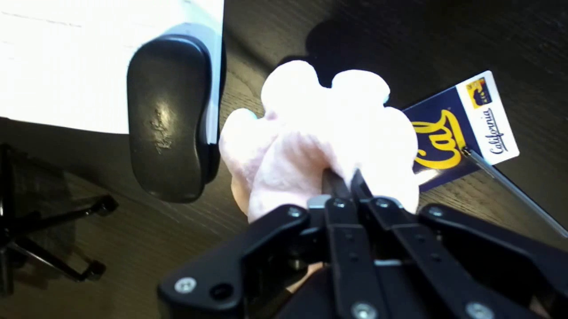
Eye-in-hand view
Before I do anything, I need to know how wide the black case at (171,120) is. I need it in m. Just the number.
0.084

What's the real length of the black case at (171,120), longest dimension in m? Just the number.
0.175

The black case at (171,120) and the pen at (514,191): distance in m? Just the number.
0.353

